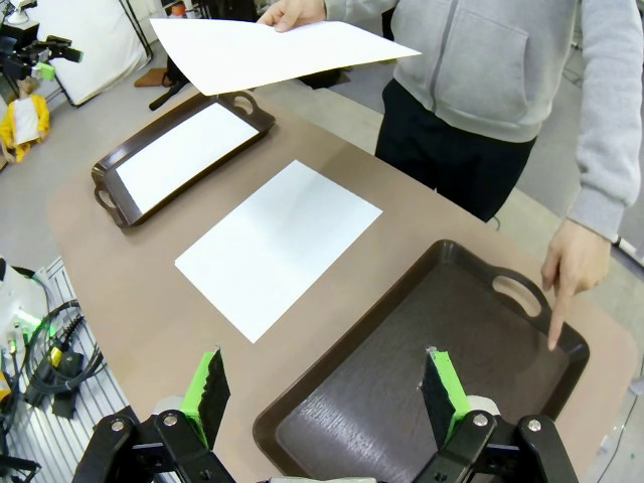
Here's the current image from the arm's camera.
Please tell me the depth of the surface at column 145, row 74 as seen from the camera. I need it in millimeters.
~2951 millimeters
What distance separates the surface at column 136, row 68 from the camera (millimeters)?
~3106 millimeters
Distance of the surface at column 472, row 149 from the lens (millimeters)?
~684 millimeters
